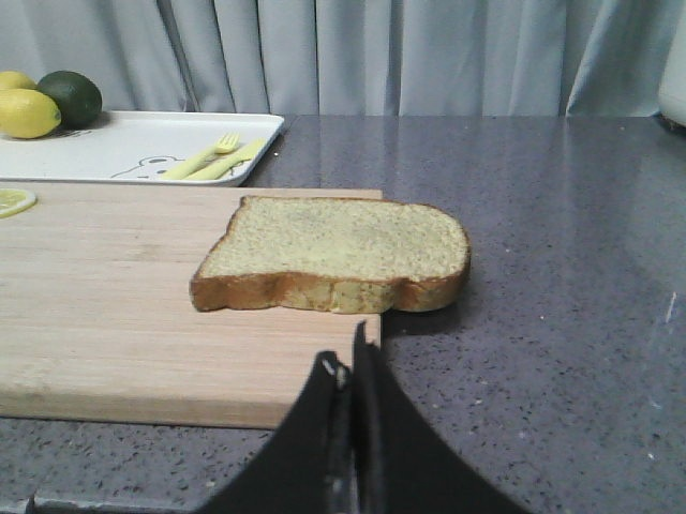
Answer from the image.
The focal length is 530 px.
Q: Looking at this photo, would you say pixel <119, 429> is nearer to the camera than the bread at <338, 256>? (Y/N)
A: Y
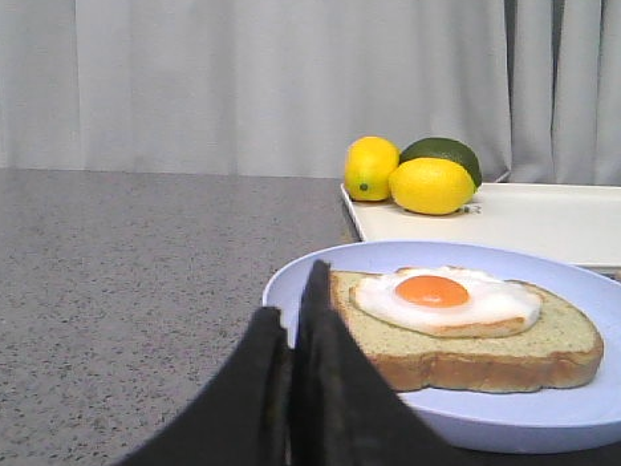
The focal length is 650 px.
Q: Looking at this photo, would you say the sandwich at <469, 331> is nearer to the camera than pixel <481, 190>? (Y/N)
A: Y
